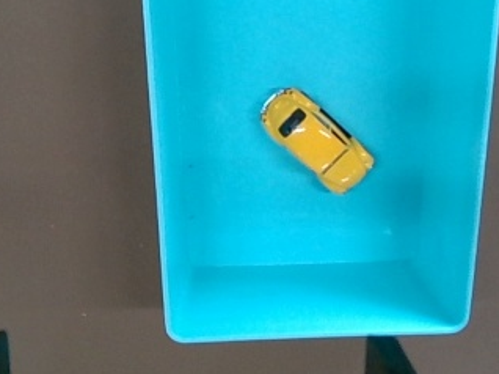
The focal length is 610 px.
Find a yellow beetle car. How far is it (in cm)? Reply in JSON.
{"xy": [294, 118], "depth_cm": 49.9}
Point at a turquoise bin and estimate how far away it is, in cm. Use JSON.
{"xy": [363, 8], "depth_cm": 50.5}
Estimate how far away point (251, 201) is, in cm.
55.4
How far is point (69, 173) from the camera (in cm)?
54.2
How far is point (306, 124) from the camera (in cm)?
49.7
